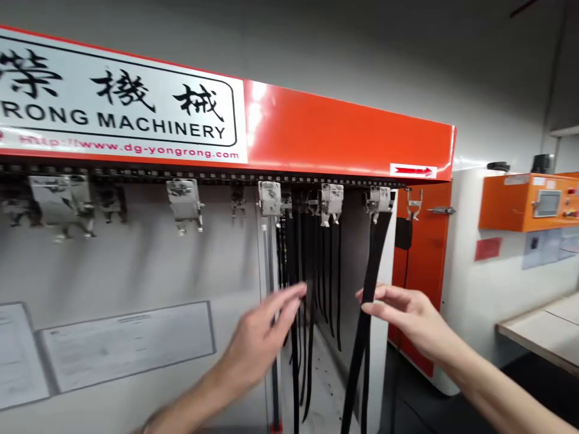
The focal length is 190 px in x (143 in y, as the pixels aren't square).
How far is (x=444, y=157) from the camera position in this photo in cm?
185.2

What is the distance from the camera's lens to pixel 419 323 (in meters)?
0.190

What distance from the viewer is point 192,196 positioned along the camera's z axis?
257 mm

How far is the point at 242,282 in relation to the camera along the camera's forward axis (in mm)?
579

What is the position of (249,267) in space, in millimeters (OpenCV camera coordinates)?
(-108, 191, 578)

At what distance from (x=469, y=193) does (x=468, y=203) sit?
65 millimetres

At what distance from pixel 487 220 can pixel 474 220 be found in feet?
0.166

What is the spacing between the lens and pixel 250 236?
55.6 cm

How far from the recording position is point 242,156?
0.276m

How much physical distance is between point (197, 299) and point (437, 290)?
1212 mm

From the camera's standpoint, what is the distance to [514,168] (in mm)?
2153

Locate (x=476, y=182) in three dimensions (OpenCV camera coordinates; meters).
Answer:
(0.884, -0.219, 0.783)

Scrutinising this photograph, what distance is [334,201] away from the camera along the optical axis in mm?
303

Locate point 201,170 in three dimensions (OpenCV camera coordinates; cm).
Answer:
(-11.5, -8.3, 28.3)

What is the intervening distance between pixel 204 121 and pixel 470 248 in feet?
4.025

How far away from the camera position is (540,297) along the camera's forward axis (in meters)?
1.085
